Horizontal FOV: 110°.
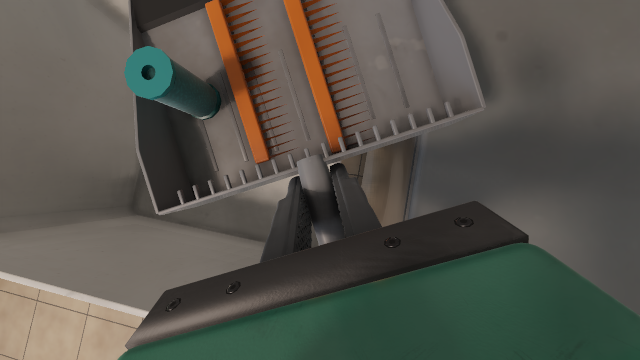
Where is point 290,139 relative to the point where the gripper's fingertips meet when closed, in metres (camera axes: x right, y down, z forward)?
(-0.027, -0.039, 0.020)

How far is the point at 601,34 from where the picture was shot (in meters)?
0.23

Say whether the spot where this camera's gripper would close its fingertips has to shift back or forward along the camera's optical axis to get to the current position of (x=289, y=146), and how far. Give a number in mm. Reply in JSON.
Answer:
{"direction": "forward", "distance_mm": 20}

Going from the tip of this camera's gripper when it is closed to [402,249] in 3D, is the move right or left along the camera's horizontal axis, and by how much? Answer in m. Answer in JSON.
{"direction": "right", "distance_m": 0.022}

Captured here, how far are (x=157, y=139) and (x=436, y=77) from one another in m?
0.24

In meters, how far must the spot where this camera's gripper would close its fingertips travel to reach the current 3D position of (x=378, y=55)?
0.12

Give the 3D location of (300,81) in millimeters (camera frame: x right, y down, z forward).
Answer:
(-17, -88, 203)

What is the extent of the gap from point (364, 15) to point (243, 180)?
174 millimetres

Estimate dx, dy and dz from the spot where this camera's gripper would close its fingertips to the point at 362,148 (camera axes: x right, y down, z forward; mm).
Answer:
(29, -24, -29)

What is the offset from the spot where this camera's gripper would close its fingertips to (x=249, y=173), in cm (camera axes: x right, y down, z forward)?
(-6.5, -0.9, 2.4)

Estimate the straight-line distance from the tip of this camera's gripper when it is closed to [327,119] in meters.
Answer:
0.06

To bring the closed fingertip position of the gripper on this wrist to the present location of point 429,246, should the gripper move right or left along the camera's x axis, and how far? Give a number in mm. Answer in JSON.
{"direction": "right", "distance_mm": 29}

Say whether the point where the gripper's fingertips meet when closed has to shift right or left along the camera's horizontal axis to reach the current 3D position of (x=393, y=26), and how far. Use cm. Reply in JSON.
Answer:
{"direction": "right", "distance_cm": 6.3}

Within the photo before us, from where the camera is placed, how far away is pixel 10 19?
0.35 meters

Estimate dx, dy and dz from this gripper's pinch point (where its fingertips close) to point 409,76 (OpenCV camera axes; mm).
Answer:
(77, -92, 10)

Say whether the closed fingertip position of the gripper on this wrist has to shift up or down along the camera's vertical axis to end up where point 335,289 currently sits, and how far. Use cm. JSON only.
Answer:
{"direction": "down", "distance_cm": 2.5}

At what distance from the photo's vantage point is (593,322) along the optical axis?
35 millimetres

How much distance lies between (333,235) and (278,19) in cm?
19.3

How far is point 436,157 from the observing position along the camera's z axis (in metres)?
0.24

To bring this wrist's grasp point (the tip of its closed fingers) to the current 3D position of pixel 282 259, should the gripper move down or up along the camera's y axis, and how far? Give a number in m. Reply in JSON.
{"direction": "down", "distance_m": 0.024}
